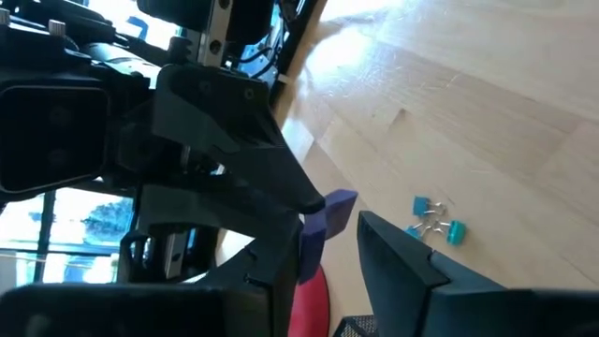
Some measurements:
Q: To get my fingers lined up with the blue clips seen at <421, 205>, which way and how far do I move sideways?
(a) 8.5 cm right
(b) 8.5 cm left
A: a
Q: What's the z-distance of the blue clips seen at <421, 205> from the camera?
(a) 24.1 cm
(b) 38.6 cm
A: a
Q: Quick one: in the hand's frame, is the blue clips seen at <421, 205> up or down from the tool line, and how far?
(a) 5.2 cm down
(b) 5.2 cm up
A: a
